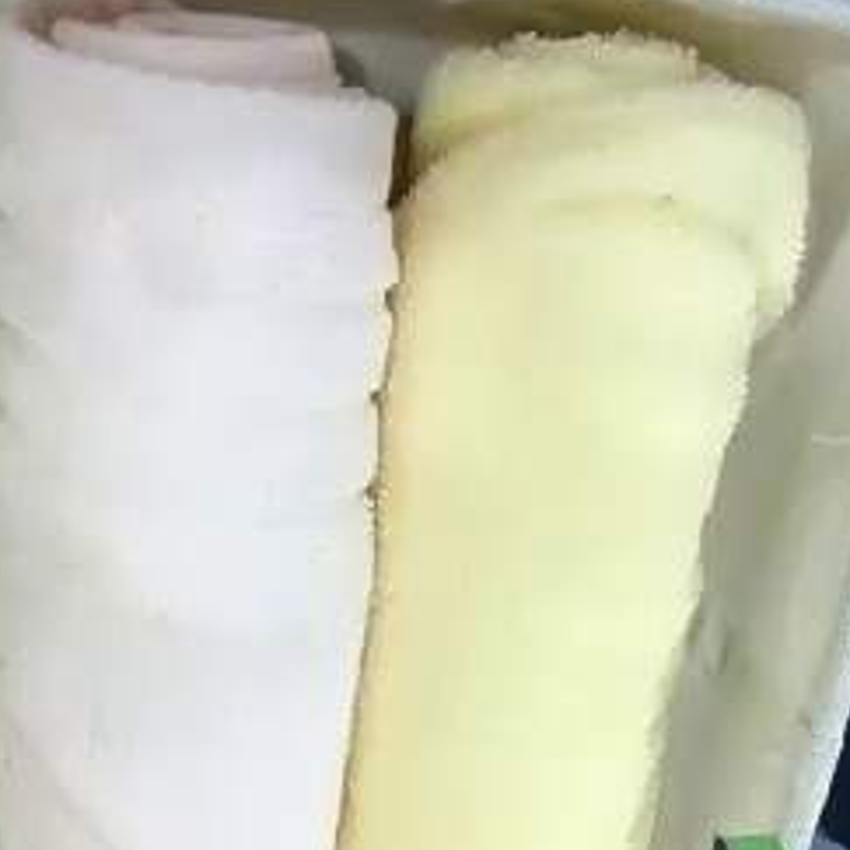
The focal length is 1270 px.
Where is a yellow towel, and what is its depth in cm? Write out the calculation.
Pixel: (557, 540)
Opposite edges: (381, 488), (701, 543)
Span in the image = sqrt((701 - 381)^2 + (543 - 488)^2) = 325 px
True span ≈ 6.4 cm
Distance = focal length * true span / span in the image = 1270 * 6.4 / 325 = 25.0 cm
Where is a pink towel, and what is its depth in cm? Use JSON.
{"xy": [173, 540], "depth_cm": 21.7}
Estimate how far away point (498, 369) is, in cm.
21.9
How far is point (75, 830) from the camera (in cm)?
25.1
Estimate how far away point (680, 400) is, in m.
0.22
